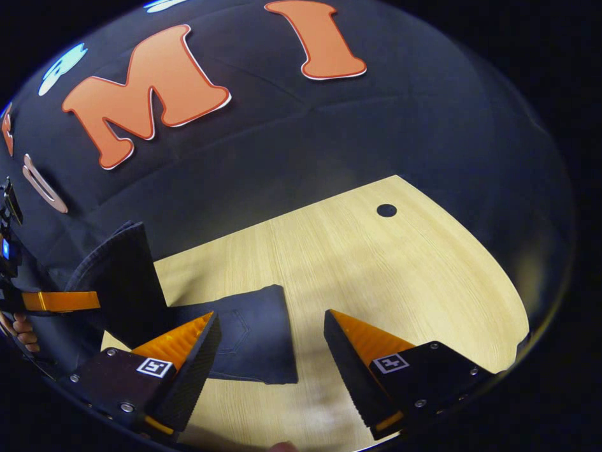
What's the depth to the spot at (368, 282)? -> 37.6 cm
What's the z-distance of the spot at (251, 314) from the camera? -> 34.7 cm
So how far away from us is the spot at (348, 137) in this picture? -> 46.8 cm
